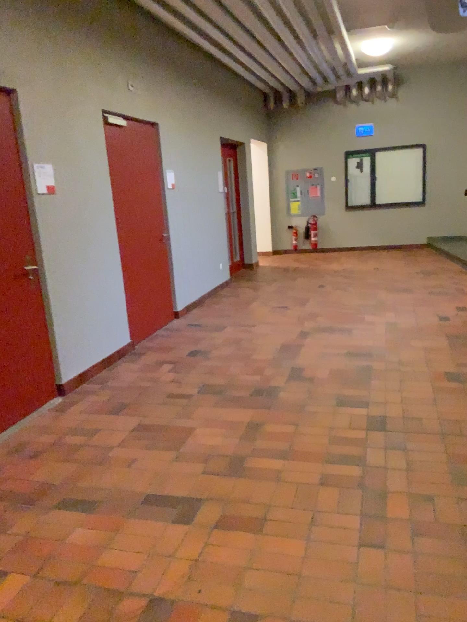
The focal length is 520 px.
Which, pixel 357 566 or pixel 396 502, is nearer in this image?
pixel 357 566

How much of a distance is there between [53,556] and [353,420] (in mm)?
1804

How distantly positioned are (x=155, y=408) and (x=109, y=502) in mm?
1105

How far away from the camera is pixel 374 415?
10.4 feet

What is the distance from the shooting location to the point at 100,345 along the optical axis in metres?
4.49

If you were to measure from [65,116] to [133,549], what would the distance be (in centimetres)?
324

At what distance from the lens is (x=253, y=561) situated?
1.99m

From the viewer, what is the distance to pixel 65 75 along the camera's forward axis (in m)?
4.01

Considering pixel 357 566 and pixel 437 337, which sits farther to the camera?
pixel 437 337

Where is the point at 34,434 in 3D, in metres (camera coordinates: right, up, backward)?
(-1.23, -0.81, -3.21)

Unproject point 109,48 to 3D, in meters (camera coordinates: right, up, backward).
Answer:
(-1.11, 2.31, -4.66)

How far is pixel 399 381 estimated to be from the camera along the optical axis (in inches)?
144

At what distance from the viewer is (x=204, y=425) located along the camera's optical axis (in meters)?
3.21

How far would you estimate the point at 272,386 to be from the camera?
3746mm

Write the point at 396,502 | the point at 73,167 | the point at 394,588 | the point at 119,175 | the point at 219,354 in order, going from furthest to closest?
the point at 119,175
the point at 219,354
the point at 73,167
the point at 396,502
the point at 394,588

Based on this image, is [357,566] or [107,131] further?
[107,131]

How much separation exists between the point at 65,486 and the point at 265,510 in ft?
3.39

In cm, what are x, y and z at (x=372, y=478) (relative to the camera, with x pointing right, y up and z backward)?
(67, -84, -249)

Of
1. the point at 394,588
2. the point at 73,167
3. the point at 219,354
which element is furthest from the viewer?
the point at 219,354

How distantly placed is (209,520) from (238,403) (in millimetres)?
1272

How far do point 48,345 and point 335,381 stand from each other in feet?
6.88

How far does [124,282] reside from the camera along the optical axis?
16.3 ft

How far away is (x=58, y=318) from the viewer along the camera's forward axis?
12.7 feet
